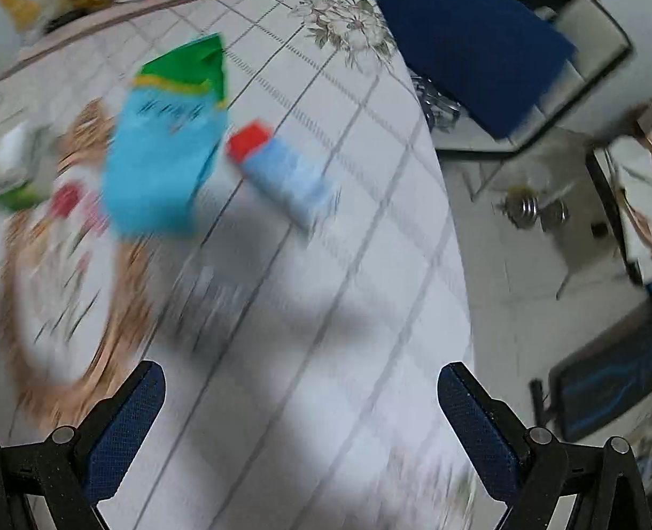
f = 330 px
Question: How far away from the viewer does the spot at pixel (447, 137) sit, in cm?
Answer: 63.7 centimeters

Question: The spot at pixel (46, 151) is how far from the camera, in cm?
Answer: 24.4 centimeters

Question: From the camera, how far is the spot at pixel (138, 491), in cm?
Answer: 18.9 centimeters

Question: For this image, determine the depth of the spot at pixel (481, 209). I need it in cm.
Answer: 104.7 centimeters

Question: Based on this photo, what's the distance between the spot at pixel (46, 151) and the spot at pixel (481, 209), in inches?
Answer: 45.8 inches

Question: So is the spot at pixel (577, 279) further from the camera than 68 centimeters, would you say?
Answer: yes

